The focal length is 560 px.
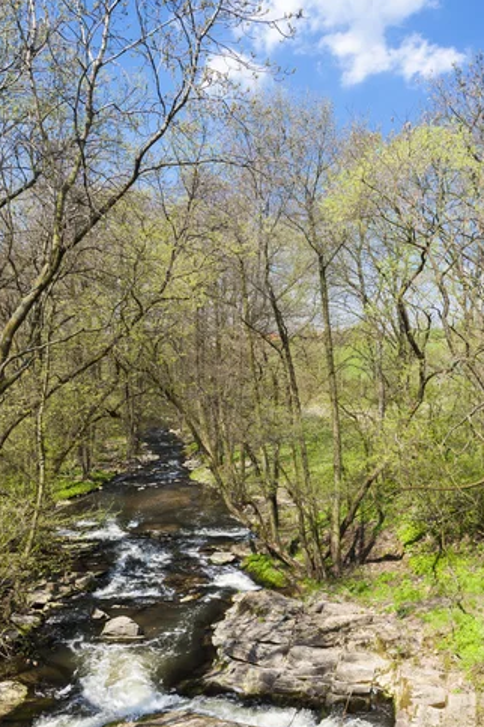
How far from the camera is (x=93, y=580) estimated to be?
50.4ft

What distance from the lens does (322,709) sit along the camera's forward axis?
9474 millimetres

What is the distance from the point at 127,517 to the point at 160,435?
829 inches

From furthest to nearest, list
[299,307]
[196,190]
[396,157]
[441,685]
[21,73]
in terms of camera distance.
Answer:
[299,307]
[196,190]
[396,157]
[441,685]
[21,73]

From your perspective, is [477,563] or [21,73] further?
[477,563]

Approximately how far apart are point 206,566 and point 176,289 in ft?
27.0

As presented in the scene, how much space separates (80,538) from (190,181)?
11.9 metres

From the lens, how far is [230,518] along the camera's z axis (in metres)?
21.4

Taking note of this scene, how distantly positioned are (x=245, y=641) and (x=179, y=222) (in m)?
9.08

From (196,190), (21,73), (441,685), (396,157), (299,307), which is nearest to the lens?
(21,73)

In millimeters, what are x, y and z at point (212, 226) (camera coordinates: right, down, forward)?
(-742, -3449, 14077)

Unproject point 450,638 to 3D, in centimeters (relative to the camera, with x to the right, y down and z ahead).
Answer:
(350, 463, 983)

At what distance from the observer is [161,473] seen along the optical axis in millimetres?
28674

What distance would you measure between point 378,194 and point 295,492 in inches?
290

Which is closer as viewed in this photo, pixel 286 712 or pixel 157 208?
pixel 286 712

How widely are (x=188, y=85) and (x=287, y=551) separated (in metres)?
12.7

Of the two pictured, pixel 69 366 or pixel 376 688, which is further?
pixel 69 366

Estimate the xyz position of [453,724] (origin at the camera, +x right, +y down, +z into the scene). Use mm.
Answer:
(2968, 5075, 8257)

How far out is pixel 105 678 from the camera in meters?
10.6

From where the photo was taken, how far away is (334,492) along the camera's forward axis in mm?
14191

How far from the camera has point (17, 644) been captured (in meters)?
11.5

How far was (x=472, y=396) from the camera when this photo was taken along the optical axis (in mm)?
12856

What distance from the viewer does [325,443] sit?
21196 millimetres
